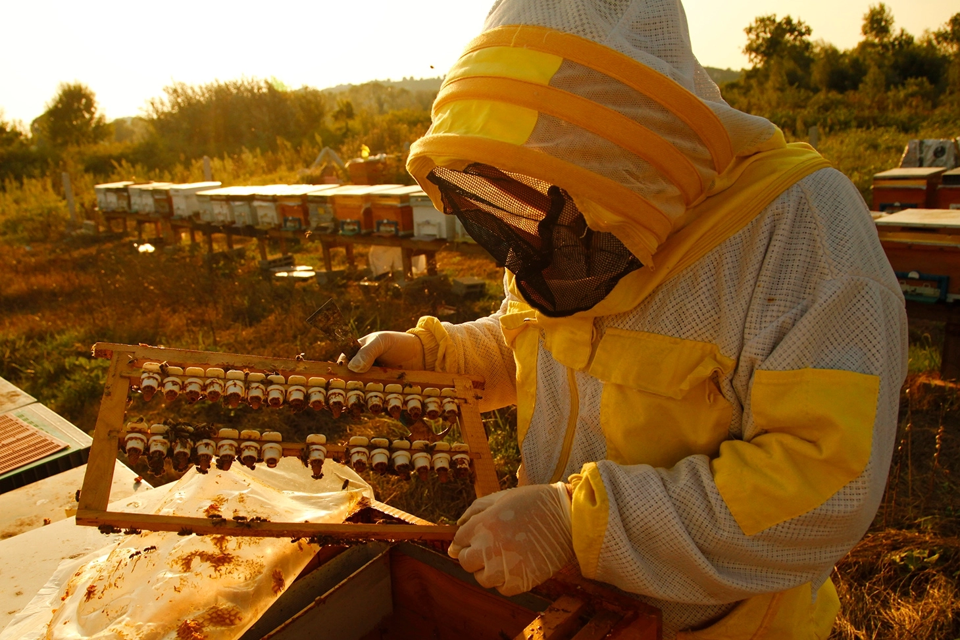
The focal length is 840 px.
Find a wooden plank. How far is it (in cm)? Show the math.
Pixel: (277, 366)
Edges: (93, 348), (482, 383)
Size in the image = √((482 - 93)² + (383 - 348)²) = 391 px
Real size ≈ 52.2 cm
Depth = focal length × real size / size in the image = 840 × 52.2 / 391 = 112.1 cm
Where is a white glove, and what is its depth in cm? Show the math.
Pixel: (516, 537)
Edges: (460, 564), (569, 510)
Size in the image = √((569 - 460)² + (564 - 510)²) = 122 px
Real size ≈ 12.8 cm
Depth = focal length × real size / size in the image = 840 × 12.8 / 122 = 88.1 cm
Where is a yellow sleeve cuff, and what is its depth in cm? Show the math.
Pixel: (589, 517)
Edges: (589, 462), (589, 577)
Size in the image = 577 - 462 = 115 px
Real size ≈ 11.5 cm
Depth = focal length × real size / size in the image = 840 × 11.5 / 115 = 84.0 cm
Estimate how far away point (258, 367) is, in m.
1.128
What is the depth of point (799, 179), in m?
0.844
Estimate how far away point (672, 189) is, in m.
0.815
